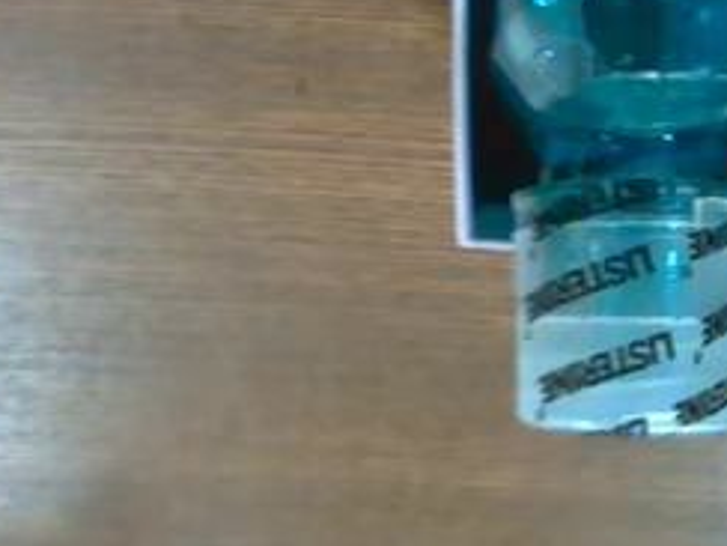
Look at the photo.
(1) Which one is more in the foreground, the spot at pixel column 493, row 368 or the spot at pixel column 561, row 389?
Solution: The spot at pixel column 561, row 389, it seems.
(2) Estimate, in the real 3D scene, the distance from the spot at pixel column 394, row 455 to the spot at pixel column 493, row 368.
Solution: 1.7 inches or so.
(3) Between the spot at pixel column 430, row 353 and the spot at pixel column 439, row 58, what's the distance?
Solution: Best guess: 3.2 inches.
